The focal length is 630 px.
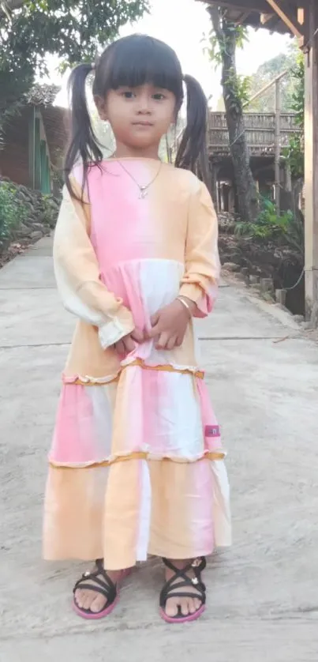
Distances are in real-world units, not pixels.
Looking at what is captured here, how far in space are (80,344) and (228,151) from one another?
1378 cm

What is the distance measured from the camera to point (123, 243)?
149 cm

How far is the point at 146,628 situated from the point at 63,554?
28cm

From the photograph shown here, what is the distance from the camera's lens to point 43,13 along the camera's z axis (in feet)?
36.6

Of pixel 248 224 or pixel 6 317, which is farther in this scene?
pixel 248 224

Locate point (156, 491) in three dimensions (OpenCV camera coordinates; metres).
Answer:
(-0.01, 0.39, 1.52)

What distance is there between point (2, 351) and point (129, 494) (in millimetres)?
2925

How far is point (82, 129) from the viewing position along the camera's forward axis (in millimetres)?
1563

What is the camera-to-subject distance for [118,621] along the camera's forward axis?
1.44 m

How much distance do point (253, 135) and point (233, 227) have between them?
4.24 metres

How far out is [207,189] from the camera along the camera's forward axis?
1.65 meters

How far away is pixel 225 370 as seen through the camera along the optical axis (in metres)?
3.65

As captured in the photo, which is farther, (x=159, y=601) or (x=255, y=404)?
(x=255, y=404)

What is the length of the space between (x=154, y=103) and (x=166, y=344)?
560 mm

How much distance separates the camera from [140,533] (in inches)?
56.2

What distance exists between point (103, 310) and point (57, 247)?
0.66 ft

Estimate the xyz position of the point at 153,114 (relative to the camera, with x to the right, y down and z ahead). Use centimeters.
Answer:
(-1, -50, 146)

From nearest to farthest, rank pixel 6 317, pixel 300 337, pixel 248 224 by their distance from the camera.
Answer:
1. pixel 300 337
2. pixel 6 317
3. pixel 248 224

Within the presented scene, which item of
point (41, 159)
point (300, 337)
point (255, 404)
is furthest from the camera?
point (41, 159)

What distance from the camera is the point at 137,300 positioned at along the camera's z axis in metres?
1.48

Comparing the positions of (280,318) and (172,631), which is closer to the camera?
(172,631)

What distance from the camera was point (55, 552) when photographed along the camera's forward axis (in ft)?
5.09

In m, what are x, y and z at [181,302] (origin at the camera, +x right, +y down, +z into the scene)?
(0.05, -0.07, 1.48)
